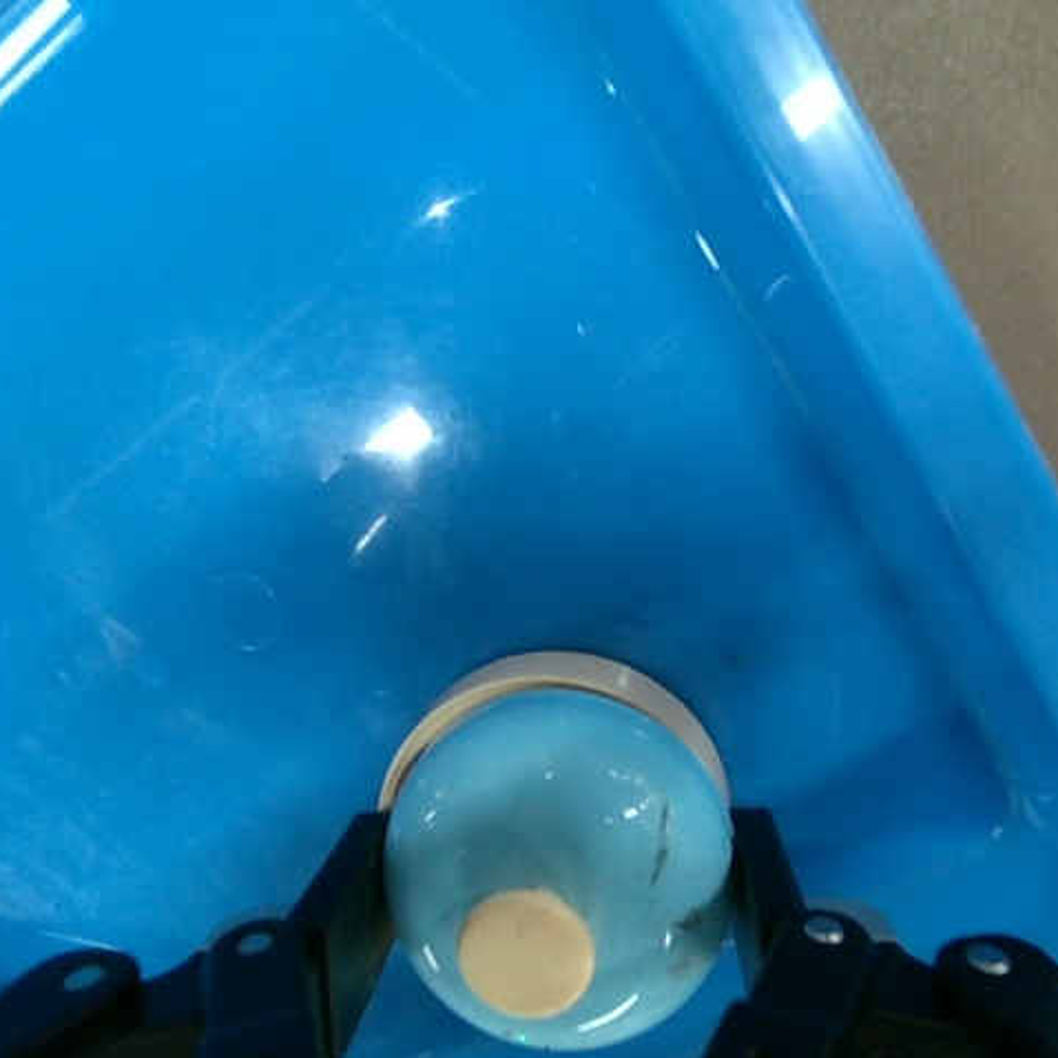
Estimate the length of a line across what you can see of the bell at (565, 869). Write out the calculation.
Physical size ≈ 5.4 cm
Edge pixels: (388, 869), (727, 869)
Size in pixels = 727 − 388 = 339 px
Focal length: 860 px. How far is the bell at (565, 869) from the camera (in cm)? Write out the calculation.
Depth = focal length × physical size ÷ size in pixels = 860 × 5.4 ÷ 339 = 13.7 cm
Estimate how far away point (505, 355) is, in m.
0.150
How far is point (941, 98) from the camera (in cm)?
13.0
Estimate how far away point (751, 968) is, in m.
0.123
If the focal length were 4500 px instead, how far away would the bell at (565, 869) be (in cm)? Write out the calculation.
Depth = focal length × physical size ÷ size in pixels = 4500 × 5.4 ÷ 339 = 71.7 cm
